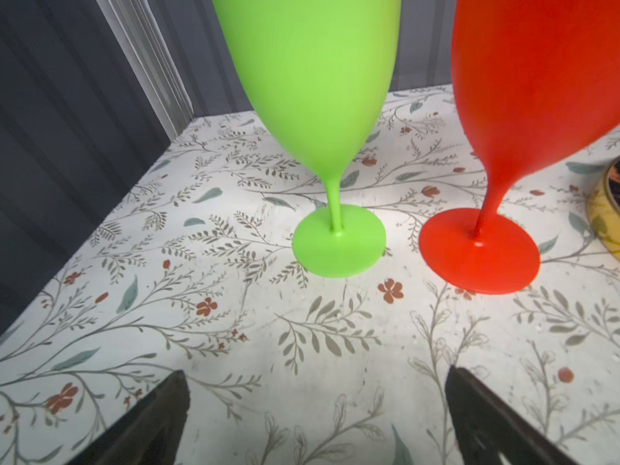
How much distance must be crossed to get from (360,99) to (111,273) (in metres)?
0.24

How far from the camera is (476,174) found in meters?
0.23

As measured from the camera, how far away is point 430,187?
234 mm

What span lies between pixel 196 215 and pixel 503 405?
0.858 feet

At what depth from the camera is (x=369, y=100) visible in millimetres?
119

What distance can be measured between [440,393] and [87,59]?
49.2 centimetres

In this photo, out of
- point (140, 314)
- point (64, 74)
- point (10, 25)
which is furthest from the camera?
point (64, 74)

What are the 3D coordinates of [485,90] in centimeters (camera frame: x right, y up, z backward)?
(6.9, 5.2, -10.2)

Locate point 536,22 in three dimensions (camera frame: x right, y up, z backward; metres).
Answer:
(0.070, 0.061, -0.080)

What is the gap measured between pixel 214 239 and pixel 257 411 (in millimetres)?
138

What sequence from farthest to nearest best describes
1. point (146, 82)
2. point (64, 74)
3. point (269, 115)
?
point (146, 82)
point (64, 74)
point (269, 115)

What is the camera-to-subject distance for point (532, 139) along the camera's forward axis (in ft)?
0.34

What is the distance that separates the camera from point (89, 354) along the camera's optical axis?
179mm

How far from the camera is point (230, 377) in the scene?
0.15 meters

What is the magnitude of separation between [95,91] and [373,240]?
399mm

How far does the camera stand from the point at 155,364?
6.51 inches

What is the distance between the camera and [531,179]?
219mm

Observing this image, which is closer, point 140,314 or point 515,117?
point 515,117

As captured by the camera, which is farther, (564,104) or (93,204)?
(93,204)

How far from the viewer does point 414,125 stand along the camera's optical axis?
0.32 m

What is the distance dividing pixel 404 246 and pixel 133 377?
0.636 feet

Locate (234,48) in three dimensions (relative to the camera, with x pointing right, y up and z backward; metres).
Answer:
(-0.031, 0.071, -0.109)

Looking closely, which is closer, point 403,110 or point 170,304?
point 170,304
